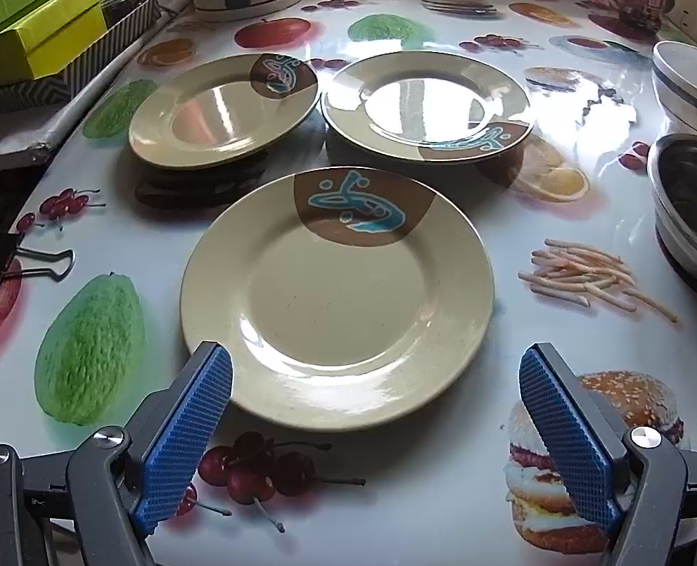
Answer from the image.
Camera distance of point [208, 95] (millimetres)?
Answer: Roughly 312 mm.
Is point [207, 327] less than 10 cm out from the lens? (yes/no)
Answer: No.
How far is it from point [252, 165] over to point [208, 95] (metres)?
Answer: Roughly 0.10 m.
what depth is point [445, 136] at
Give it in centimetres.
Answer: Roughly 26 cm.
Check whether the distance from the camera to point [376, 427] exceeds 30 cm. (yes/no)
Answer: No.
